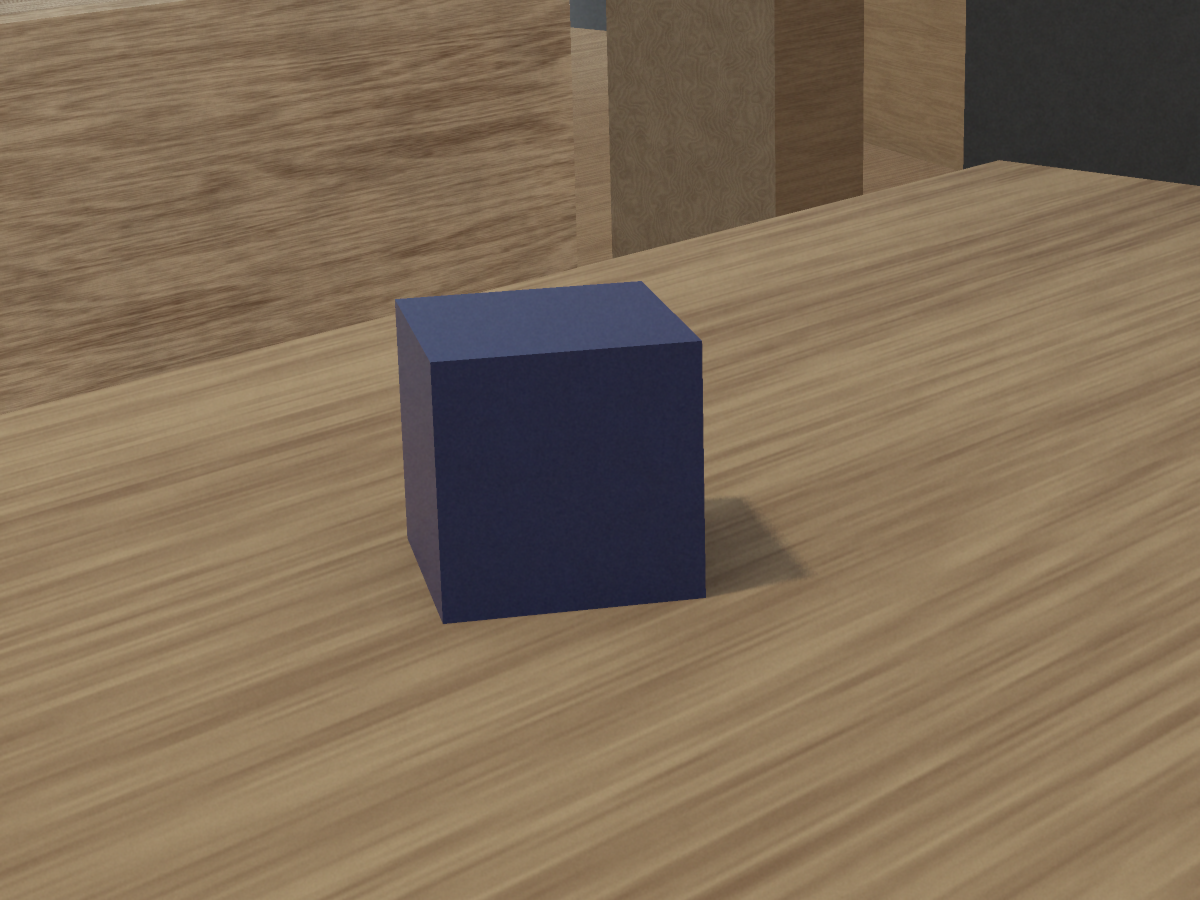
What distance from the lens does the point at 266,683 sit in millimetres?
322

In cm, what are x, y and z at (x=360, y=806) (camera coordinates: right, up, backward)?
(-2.8, -4.2, -28.5)

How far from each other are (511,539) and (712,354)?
0.477ft

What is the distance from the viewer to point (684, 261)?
1.828 feet

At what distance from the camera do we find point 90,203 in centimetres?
135.7

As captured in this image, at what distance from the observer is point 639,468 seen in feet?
1.118

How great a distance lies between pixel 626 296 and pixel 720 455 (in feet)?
0.191

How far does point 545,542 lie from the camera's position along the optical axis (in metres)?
0.341

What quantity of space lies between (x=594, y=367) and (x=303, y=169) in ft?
3.782

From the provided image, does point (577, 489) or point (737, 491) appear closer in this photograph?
point (577, 489)

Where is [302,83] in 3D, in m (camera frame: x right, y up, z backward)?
(-0.178, 0.219, -1.450)

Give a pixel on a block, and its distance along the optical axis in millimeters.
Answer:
[552, 450], 337 millimeters

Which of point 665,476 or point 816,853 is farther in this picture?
point 665,476

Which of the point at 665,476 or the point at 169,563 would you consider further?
the point at 169,563

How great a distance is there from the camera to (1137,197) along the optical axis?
0.613 meters

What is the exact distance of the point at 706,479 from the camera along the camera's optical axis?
0.401m

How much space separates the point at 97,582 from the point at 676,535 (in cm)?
8.8

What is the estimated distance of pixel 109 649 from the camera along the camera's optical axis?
335mm
